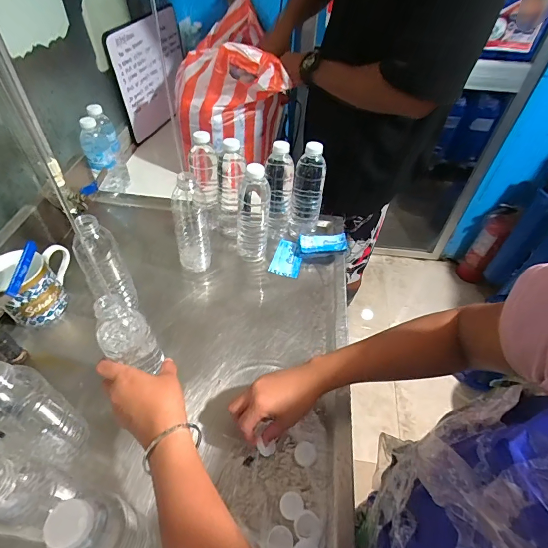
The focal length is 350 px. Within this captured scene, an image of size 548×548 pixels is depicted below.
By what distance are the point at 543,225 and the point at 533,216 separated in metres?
0.089

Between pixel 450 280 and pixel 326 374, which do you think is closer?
pixel 326 374

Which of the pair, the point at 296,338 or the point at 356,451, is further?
the point at 356,451

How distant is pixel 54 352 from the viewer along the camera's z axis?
2.090 feet

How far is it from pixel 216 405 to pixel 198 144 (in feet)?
1.544

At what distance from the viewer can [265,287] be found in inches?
27.12

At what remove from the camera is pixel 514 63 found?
52.13 inches

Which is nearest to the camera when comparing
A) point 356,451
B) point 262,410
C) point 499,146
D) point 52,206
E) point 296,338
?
point 262,410

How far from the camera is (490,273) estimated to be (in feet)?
6.042

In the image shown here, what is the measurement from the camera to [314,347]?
23.58 inches

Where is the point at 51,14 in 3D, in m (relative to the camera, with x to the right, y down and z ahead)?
(-0.447, -0.520, 0.693)

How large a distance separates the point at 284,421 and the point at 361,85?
0.638m

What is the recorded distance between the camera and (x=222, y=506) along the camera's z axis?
31.1 centimetres

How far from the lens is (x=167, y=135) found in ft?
3.843

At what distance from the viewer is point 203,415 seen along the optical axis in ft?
1.695

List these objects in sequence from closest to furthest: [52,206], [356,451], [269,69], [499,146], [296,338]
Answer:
1. [296,338]
2. [52,206]
3. [269,69]
4. [356,451]
5. [499,146]

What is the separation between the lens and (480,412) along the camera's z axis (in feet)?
0.877

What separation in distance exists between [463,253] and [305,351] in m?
1.743

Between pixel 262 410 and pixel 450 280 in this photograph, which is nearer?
pixel 262 410

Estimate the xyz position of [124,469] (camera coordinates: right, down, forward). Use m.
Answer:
(-0.198, 0.260, 0.459)

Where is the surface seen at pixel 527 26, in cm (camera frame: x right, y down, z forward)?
(88.6, -86.7, 120.9)

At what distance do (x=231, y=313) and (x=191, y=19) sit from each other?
3.894ft

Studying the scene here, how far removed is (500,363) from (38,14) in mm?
965
